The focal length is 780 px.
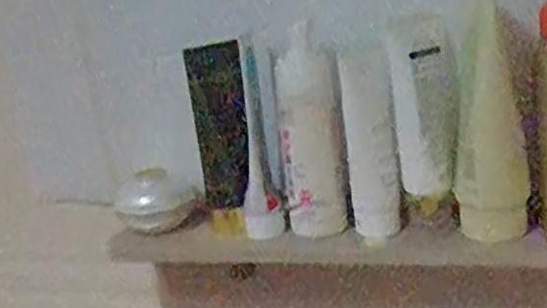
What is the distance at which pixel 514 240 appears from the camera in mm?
598

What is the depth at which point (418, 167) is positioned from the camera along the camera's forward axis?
60.8 cm

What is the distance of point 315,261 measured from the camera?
26.01 inches

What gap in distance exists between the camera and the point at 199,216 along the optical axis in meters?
0.692

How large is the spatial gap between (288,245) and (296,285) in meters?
0.045

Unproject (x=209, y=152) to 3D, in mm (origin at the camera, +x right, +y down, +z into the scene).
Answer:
(-55, -1, 665)

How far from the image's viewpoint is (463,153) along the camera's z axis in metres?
0.583

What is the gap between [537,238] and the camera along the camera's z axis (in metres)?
0.595

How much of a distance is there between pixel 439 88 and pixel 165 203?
0.257 metres

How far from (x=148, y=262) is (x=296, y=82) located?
21.3 cm

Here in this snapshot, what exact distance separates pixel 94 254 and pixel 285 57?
0.252 metres

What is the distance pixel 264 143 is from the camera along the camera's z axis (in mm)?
616

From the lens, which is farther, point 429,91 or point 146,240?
point 146,240

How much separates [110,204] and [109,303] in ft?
0.329

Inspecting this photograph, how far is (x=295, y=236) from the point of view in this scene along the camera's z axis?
0.648m

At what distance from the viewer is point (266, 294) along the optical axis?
26.98 inches

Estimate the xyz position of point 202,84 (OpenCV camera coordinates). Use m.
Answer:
(-0.058, -0.057, 0.631)

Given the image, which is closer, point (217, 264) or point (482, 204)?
point (482, 204)

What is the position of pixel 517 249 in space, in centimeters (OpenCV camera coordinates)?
(19.1, 7.5, 60.3)

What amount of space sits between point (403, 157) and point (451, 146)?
3.9 cm

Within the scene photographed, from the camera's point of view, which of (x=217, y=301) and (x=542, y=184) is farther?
(x=217, y=301)
